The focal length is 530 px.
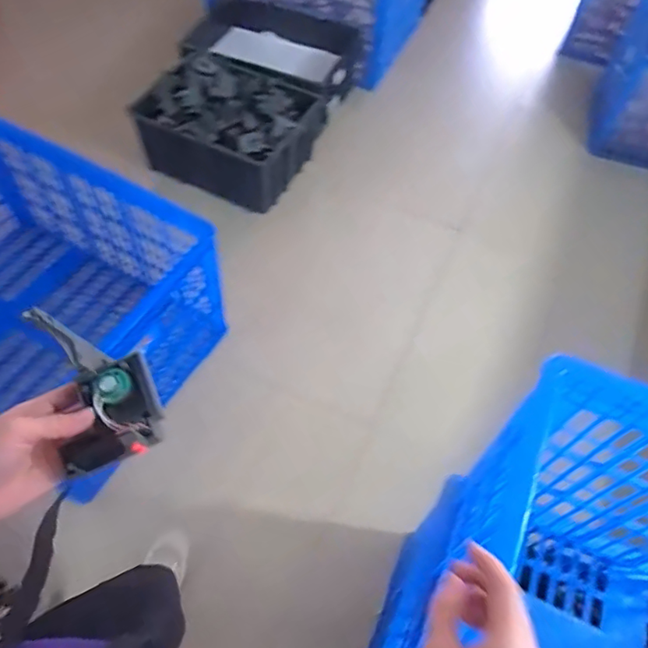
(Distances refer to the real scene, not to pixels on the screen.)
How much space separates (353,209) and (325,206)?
11.1cm

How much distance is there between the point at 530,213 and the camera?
7.215 feet

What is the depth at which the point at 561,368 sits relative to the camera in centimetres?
57.8

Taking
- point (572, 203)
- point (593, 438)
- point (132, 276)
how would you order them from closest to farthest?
point (593, 438)
point (132, 276)
point (572, 203)

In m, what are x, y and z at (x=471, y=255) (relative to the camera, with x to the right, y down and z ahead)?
(0.556, -0.257, 1.994)

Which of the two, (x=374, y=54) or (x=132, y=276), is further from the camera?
(x=374, y=54)

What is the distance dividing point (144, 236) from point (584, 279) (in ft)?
5.255

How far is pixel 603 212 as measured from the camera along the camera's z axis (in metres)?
2.129

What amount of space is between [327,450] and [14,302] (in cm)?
112.4

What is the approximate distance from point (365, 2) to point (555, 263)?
125.2 cm

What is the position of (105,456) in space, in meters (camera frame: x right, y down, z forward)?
(-0.167, 0.102, 0.405)

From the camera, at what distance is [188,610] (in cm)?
123.6

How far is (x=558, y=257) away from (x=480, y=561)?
1969mm

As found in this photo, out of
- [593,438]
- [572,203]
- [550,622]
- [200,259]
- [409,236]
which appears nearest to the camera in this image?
[593,438]

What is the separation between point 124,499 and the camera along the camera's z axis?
131.6cm

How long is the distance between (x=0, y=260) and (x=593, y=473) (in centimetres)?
179.2

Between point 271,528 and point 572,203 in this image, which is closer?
point 271,528

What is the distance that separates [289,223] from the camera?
186.3 centimetres

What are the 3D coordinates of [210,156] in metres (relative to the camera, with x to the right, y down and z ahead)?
(-0.364, -0.539, 1.701)

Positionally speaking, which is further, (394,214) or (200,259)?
(394,214)

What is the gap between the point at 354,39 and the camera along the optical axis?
2176 millimetres

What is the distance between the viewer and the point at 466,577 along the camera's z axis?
37.9 cm

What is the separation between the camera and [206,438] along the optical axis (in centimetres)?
142.7
